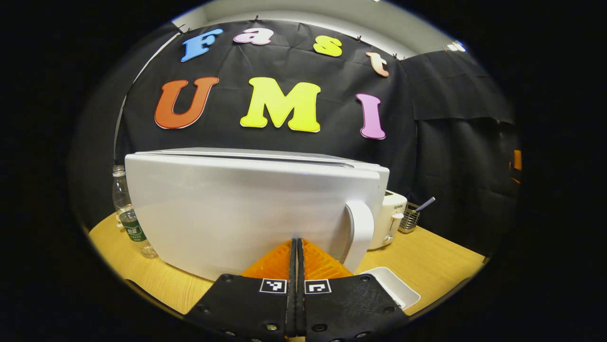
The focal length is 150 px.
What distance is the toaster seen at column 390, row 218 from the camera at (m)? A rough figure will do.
0.28 m

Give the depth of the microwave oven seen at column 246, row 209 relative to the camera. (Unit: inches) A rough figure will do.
5 in

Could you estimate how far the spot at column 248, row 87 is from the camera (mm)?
527 mm

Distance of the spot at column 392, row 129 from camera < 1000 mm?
Yes

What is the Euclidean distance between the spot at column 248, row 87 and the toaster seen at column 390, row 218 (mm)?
725 mm

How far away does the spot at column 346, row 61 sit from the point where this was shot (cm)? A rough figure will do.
63 cm

